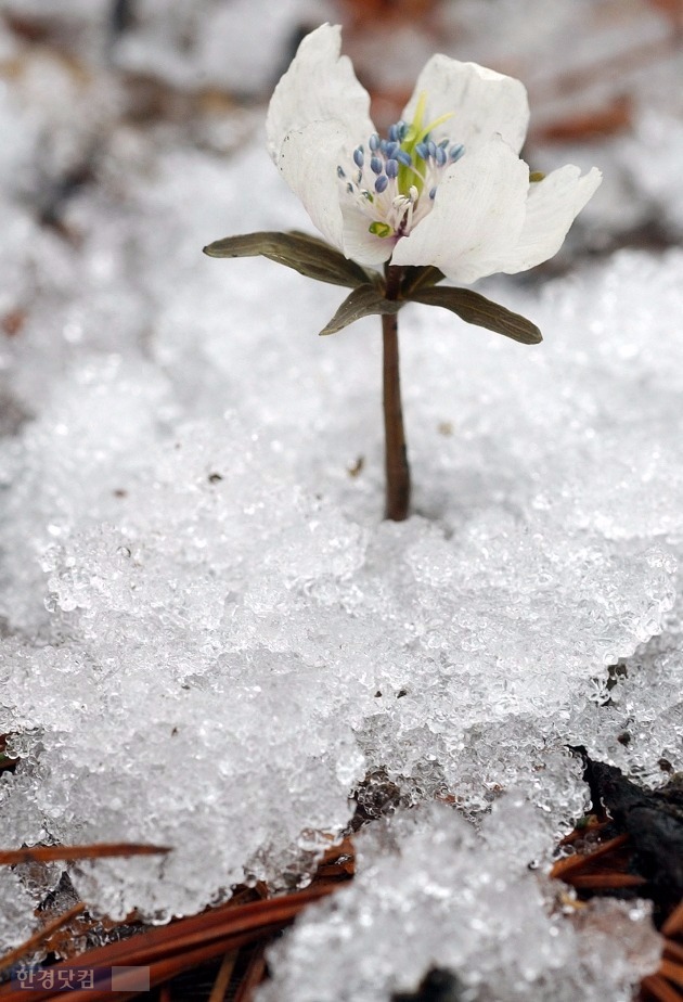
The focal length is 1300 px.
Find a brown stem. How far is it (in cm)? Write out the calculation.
Pixel: (392, 410)
Edge pixels: (388, 265), (397, 521)
Span in the image = sqrt((397 - 388)**2 + (521 - 265)**2) = 256 px
True span ~ 1.8 cm
Distance = focal length * true span / span in the image = 1300 * 1.8 / 256 = 9.1 cm
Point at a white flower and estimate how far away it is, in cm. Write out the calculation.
Pixel: (420, 168)
Edge pixels: (270, 106), (569, 223)
Span in the image = sqrt((569 - 270)**2 + (223 - 106)**2) = 321 px
True span ~ 2.0 cm
Distance = focal length * true span / span in the image = 1300 * 2.0 / 321 = 8.1 cm
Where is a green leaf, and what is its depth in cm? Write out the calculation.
Pixel: (295, 256)
Edge pixels: (215, 241), (371, 275)
Span in the image = sqrt((371 - 215)**2 + (275 - 241)**2) = 160 px
True span ~ 1.0 cm
Distance = focal length * true span / span in the image = 1300 * 1.0 / 160 = 8.1 cm
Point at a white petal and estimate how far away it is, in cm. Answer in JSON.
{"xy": [472, 216], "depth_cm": 7.7}
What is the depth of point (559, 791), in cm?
7.7
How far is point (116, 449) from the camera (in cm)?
10.4
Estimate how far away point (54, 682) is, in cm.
8.0
